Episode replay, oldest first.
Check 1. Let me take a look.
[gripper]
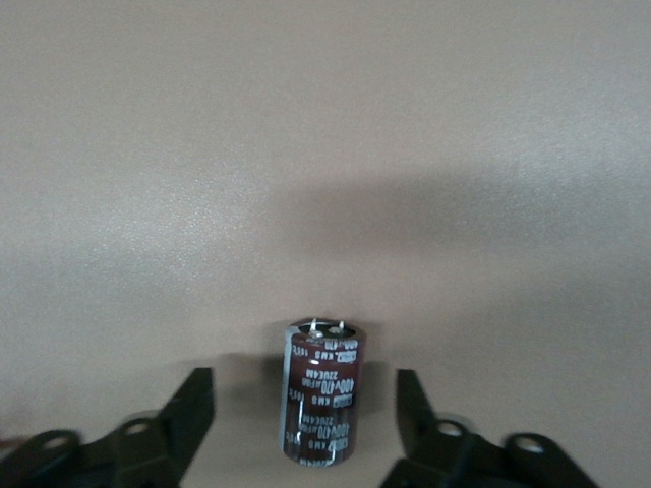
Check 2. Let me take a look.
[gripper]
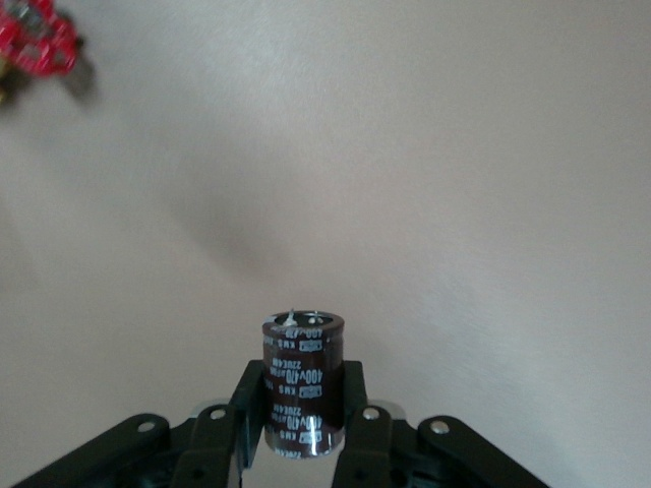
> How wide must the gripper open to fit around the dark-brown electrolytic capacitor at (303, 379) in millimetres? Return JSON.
{"estimate_mm": 27}
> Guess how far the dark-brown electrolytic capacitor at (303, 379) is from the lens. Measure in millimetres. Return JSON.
{"estimate_mm": 132}
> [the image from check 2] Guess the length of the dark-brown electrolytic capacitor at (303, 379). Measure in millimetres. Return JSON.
{"estimate_mm": 50}
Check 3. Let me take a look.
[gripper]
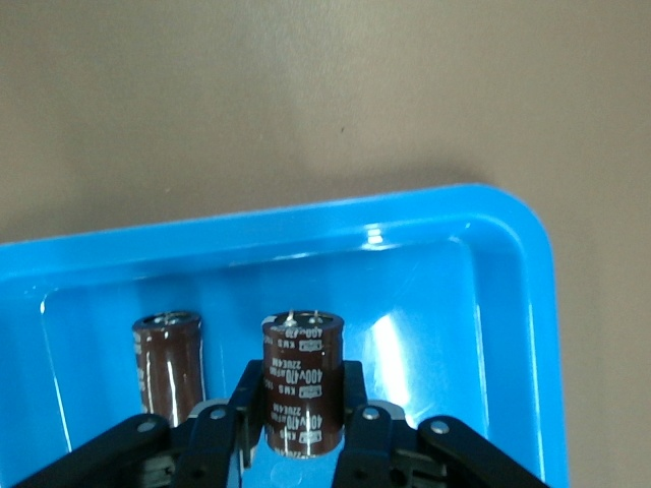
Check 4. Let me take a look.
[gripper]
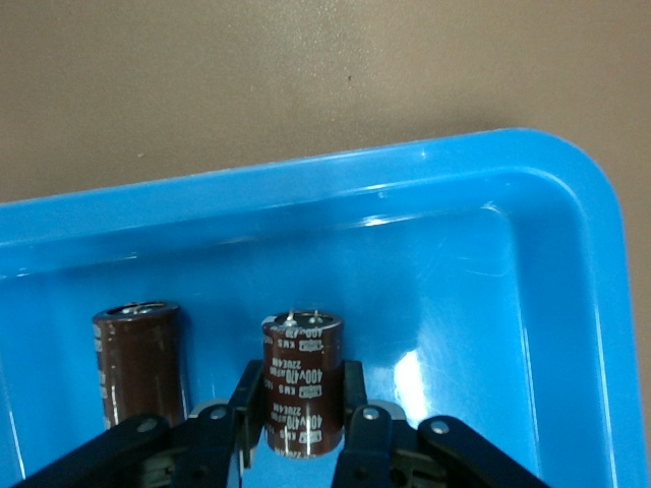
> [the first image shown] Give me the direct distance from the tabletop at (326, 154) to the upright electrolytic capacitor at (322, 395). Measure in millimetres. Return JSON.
{"estimate_mm": 92}
